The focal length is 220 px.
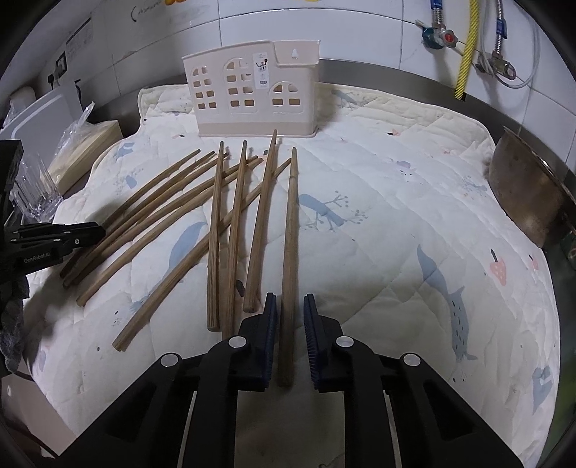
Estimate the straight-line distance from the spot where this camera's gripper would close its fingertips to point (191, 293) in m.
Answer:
0.064

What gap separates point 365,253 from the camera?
0.151 meters

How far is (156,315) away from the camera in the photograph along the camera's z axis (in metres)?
0.123

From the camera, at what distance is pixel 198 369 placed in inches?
2.47

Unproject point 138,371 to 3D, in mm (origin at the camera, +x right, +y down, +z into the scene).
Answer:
(-92, 78, 97)

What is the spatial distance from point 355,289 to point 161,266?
140 millimetres

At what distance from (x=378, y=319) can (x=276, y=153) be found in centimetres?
21.3

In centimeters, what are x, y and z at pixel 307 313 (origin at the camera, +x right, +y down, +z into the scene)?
(1.0, 3.3, 10.4)

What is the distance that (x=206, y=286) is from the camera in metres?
0.137

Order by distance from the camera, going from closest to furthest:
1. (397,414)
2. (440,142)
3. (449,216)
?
(397,414)
(449,216)
(440,142)

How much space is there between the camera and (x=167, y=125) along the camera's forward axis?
0.354m

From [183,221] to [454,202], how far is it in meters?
0.275

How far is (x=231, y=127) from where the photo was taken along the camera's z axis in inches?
11.36

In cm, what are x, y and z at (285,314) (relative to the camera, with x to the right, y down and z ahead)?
(-0.1, 4.0, 12.3)

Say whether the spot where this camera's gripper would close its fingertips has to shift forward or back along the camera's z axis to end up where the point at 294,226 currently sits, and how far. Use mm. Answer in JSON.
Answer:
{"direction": "forward", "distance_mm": 39}

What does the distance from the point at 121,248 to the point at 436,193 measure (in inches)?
12.89

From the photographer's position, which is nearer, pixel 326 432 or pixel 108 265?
pixel 326 432

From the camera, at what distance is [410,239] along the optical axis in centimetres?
15.8

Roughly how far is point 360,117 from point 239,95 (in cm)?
20.2

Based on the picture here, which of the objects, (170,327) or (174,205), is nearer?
(170,327)

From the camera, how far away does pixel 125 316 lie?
12.1 centimetres

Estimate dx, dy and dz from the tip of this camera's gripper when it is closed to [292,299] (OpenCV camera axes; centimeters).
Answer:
(0.2, -0.4, 0.0)

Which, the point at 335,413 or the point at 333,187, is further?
the point at 333,187

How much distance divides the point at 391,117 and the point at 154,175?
0.379 m

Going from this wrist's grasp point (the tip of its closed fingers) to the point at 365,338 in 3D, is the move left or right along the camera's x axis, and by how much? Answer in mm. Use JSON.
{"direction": "right", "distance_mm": 43}

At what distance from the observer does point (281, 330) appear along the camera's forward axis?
0.383 ft

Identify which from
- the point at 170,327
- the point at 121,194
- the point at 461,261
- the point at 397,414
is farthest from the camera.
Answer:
the point at 121,194
